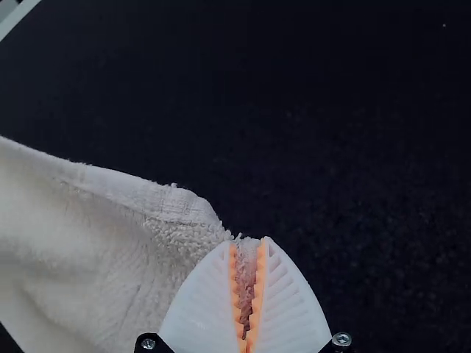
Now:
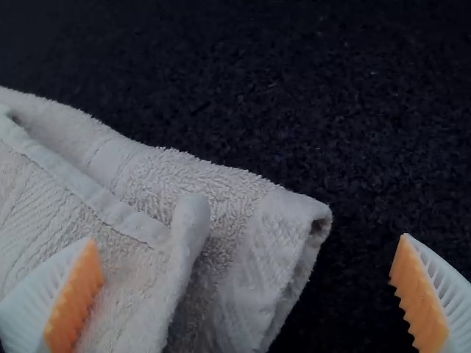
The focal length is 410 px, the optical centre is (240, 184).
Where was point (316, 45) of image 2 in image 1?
[319, 241]
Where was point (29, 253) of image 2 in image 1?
out of view
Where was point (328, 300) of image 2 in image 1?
out of view
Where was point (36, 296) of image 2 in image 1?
out of view
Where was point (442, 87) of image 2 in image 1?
[404, 273]
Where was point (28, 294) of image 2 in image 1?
out of view
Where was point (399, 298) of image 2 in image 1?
on the gripper
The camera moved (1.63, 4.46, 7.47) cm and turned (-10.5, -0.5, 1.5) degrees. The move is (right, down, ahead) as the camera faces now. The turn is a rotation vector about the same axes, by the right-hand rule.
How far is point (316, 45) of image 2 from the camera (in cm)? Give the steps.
Same point in image 1: (319, 241)
Lens distortion: too large to triangulate
Estimated depth ≈ 15.0 cm
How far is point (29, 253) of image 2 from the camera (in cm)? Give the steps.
Same point in image 1: out of view, so can't triangulate
Estimated depth ≈ 13.0 cm
